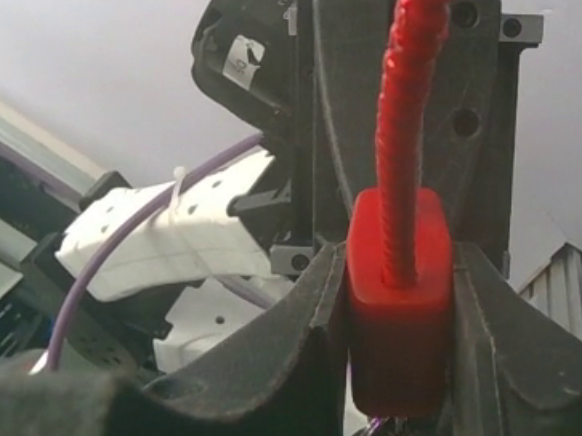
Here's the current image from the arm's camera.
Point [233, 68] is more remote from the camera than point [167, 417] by 0.249 m.
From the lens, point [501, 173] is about 0.212 m away.
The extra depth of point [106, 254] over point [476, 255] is 0.334 m.
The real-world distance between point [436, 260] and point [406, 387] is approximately 0.024 m.
